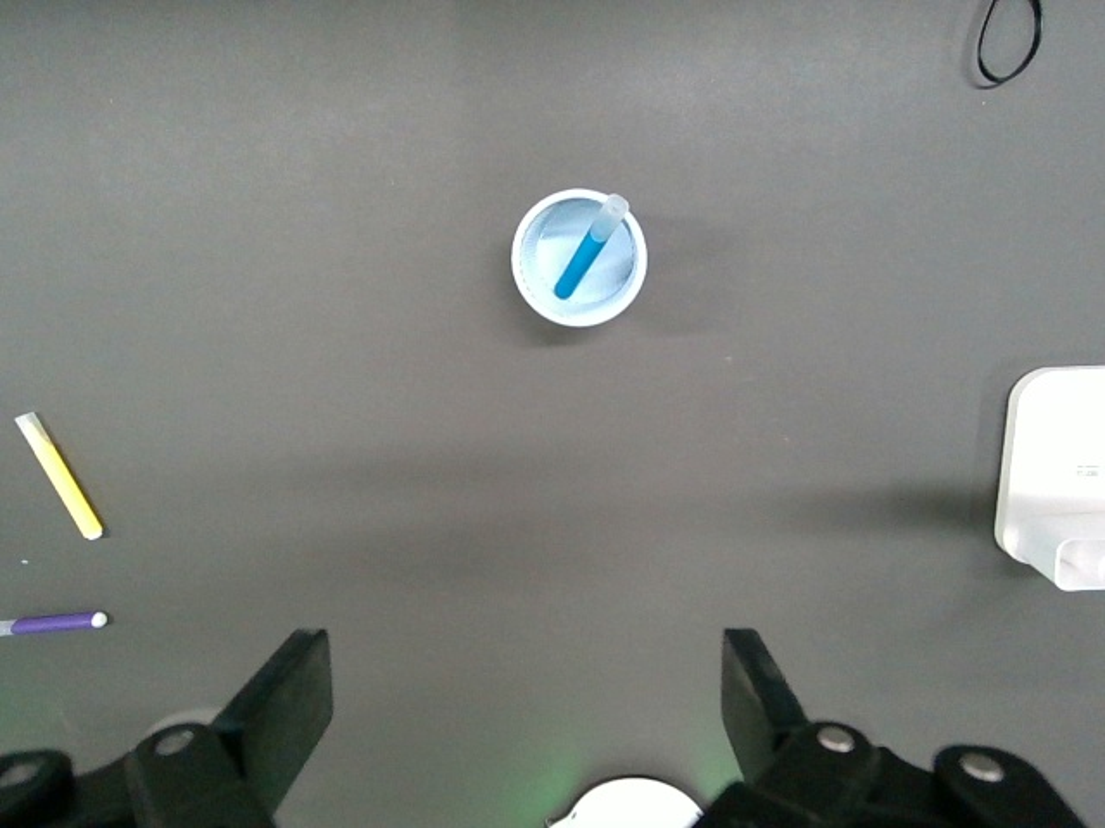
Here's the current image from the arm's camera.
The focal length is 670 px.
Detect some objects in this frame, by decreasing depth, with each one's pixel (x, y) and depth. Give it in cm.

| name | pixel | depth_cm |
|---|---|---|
| purple marker | [95, 620] | 67.2 |
| yellow marker | [30, 425] | 61.8 |
| white round object | [551, 232] | 52.2 |
| blue marker | [613, 211] | 42.8 |

